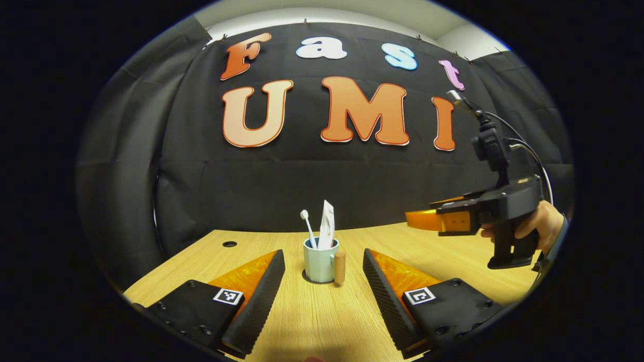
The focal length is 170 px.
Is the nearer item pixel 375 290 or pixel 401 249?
pixel 375 290

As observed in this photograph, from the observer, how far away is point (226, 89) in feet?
1.868

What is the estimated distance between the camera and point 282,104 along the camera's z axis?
23.67 inches

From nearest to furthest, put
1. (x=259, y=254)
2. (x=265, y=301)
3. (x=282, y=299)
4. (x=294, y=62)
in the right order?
(x=265, y=301), (x=282, y=299), (x=259, y=254), (x=294, y=62)

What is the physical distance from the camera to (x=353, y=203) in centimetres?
68.4

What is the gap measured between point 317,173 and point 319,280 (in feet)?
1.444

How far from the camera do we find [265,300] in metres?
0.080

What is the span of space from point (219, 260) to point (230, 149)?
0.487 m

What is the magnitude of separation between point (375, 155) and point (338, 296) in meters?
0.587

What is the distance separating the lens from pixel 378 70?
60.5 centimetres

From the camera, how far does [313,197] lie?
66.8 centimetres

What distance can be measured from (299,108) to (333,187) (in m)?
0.388

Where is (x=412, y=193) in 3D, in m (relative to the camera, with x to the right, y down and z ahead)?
(0.421, 0.061, 0.695)

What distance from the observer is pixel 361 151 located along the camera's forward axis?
0.655 meters

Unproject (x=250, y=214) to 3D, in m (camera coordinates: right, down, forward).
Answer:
(-0.308, 0.163, 0.657)

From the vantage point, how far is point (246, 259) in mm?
432

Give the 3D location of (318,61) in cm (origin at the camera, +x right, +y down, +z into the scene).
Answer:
(-2.0, -62.3, 58.3)

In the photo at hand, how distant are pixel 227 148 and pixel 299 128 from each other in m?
0.318

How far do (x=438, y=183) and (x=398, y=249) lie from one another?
0.476m

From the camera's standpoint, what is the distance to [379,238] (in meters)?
0.590

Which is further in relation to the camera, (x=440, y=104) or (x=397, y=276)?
(x=440, y=104)

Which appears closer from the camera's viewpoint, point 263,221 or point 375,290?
point 375,290

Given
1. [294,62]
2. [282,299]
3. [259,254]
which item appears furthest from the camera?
[294,62]
